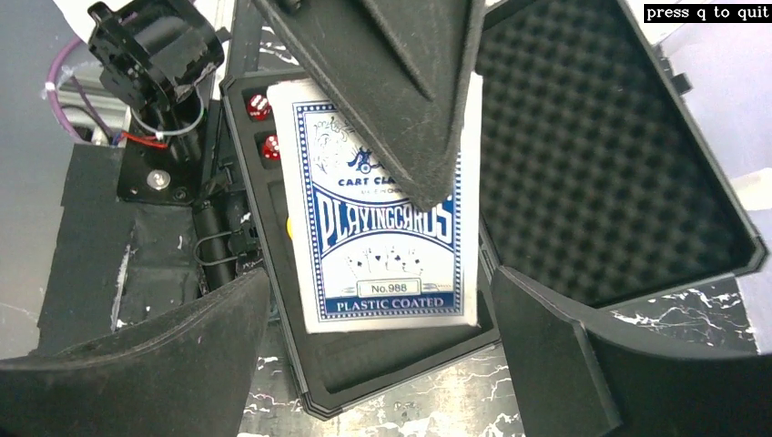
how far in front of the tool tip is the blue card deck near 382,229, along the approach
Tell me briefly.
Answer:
0.005 m from the fingertips.
